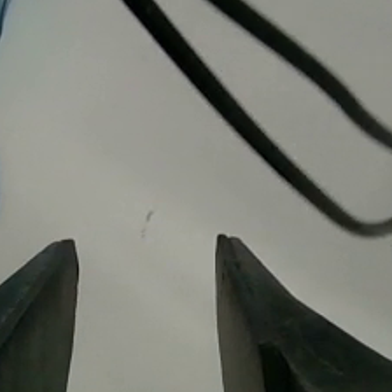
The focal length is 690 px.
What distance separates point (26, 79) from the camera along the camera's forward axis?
417 mm

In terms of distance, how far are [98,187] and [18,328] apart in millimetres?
265

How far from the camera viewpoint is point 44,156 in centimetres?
38.9

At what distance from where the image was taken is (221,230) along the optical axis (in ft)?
1.018

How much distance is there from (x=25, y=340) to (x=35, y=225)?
28.6cm

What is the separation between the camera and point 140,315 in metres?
0.321

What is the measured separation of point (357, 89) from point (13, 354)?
23.1 cm

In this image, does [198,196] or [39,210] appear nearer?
[198,196]

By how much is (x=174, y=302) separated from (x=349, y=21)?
147 mm

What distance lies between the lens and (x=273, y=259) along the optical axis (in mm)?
292

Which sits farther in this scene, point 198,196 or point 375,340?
point 198,196

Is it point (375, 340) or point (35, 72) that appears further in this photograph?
point (35, 72)

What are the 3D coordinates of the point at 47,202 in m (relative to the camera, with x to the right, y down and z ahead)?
(-0.081, 0.003, 0.377)

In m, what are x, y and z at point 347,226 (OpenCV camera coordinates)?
(0.060, 0.012, 0.278)

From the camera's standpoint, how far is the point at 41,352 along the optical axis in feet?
0.357

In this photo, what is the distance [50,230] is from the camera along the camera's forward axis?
14.58 inches

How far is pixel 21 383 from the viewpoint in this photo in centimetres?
9.7
